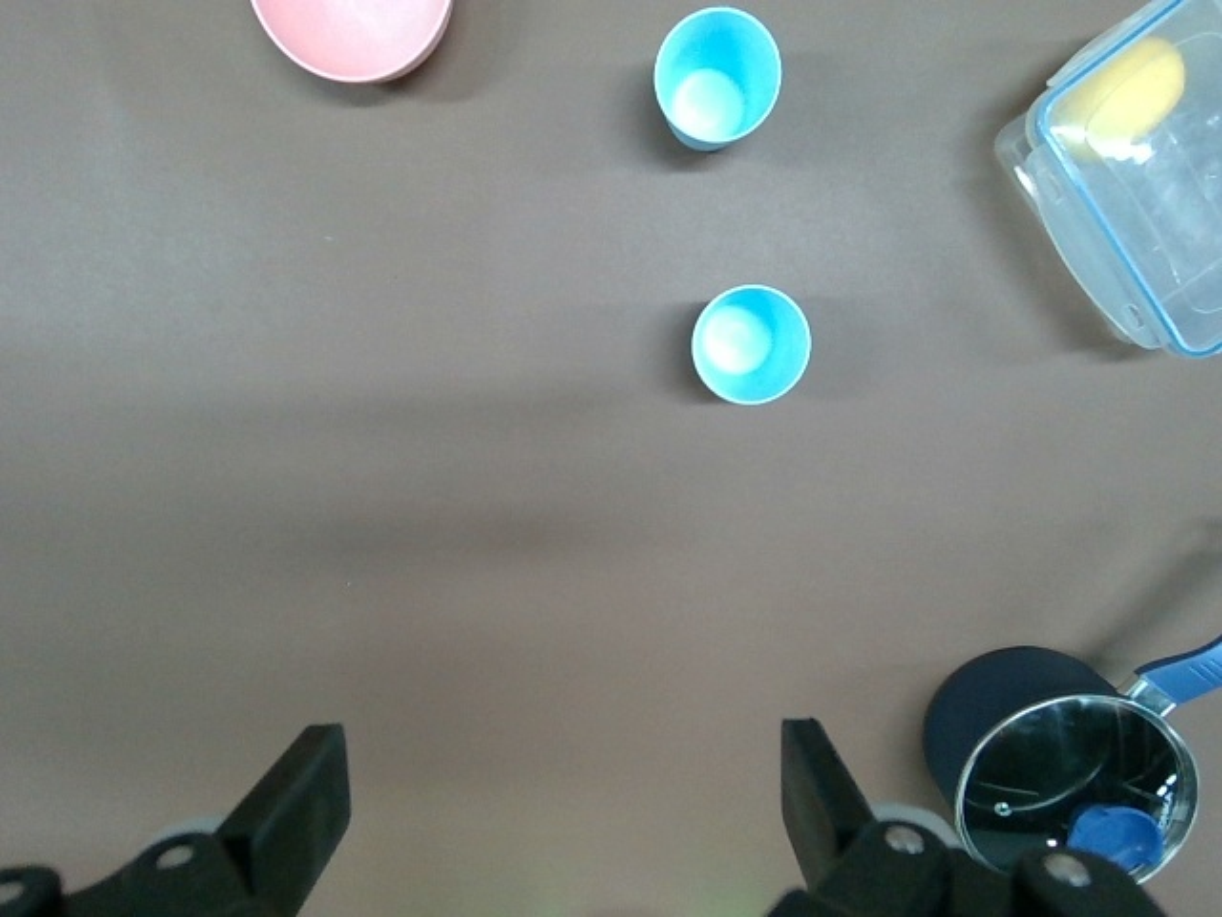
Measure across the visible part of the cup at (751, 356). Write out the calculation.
Real span ≈ 8.1 cm
Edge pixels: (751, 285), (751, 404)
Apparent span = 404 - 285 = 119 px
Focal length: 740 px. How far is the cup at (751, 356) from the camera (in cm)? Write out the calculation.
Depth = focal length * real span / apparent span = 740 * 8.1 / 119 = 50.4 cm
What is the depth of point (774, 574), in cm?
59.3
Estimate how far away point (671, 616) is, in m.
0.604
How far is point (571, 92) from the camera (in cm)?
52.9
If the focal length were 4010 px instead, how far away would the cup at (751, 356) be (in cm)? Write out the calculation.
Depth = focal length * real span / apparent span = 4010 * 8.1 / 119 = 272.9 cm
